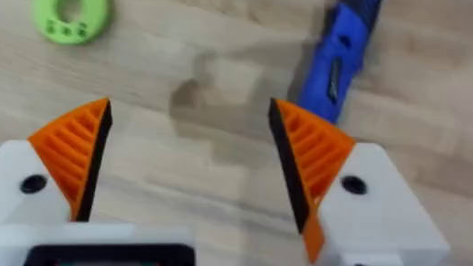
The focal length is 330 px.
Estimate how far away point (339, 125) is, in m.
0.397
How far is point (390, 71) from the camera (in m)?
0.388
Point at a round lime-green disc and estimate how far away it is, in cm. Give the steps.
Pixel: (73, 32)
Edge pixels: (33, 7), (109, 7)
Apparent size = 109 - 33 = 76 px
True size ~ 9.1 cm
Distance from the camera = focal length * true size / apparent size = 330 * 9.1 / 76 = 39.5 cm
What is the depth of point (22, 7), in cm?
41.5
